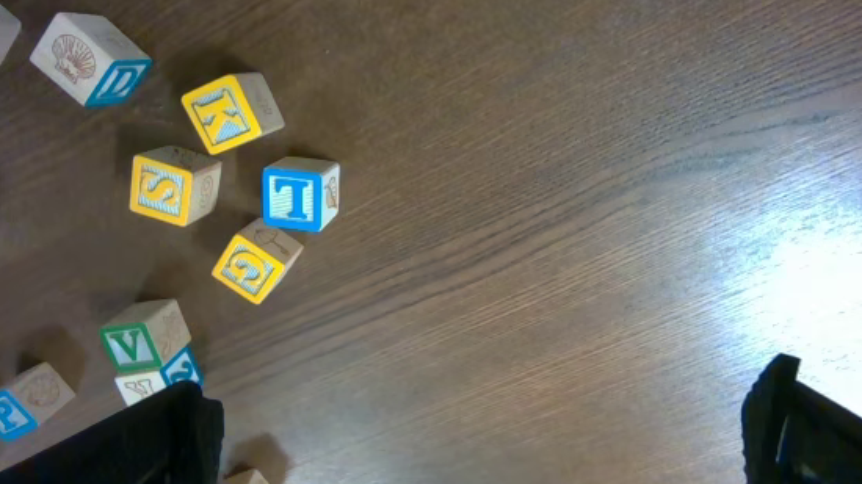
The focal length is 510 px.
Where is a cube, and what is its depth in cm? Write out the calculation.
Location: (176, 174)
Edges: (164, 222), (183, 149)
Apparent size = sqrt((183 - 164)^2 + (222 - 149)^2) = 75 px
Physical size ≈ 4.0 cm
Distance = focal length * physical size / apparent size = 510 * 4.0 / 75 = 27.2 cm
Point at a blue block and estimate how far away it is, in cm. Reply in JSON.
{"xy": [2, 411], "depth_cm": 31.0}
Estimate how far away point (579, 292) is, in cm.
29.4
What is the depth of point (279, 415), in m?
0.34
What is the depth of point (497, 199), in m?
0.28
